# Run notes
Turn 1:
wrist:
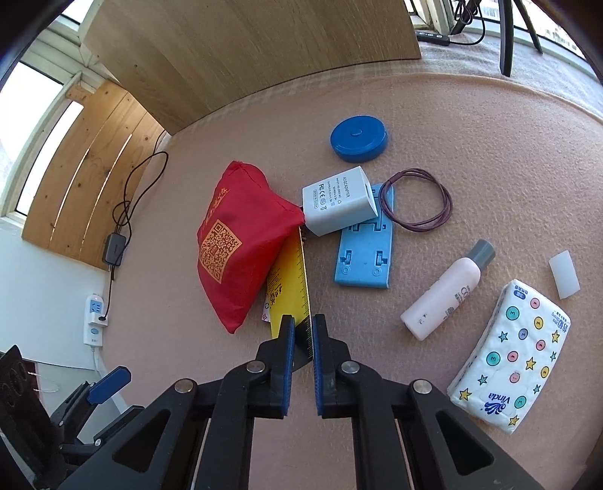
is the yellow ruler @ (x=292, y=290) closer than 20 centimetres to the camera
Yes
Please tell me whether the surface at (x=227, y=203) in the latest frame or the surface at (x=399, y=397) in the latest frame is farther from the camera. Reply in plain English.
The surface at (x=227, y=203) in the latest frame lies farther out.
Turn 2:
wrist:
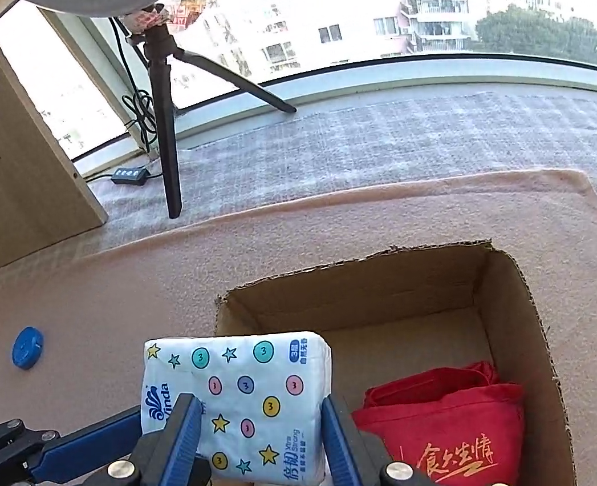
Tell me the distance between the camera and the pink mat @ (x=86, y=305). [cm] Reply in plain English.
Looks like 31.4 centimetres.
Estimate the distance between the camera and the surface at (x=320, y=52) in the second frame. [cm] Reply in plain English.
I'd say 41.3 centimetres.
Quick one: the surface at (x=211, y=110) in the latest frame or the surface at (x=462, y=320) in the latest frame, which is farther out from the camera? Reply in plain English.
The surface at (x=211, y=110) in the latest frame, I'd say.
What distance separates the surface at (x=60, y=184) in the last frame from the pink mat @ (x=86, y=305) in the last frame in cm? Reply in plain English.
Looks like 15.4 centimetres.
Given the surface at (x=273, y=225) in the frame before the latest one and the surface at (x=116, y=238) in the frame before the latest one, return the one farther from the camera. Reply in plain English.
The surface at (x=116, y=238) in the frame before the latest one, it's more distant.
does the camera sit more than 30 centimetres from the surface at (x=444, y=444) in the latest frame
No
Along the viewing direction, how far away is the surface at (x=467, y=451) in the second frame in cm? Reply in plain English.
The depth is 12.5 centimetres.
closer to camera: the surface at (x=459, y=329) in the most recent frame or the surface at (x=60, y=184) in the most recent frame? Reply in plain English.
The surface at (x=459, y=329) in the most recent frame is closer to the camera.
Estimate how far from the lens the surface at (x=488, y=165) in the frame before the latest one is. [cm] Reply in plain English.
Maybe 12.4 centimetres.
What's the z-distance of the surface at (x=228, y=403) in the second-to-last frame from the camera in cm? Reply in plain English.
Estimated at 6.1 centimetres.
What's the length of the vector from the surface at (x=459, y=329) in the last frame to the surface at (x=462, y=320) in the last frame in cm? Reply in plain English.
It's about 0.7 centimetres.
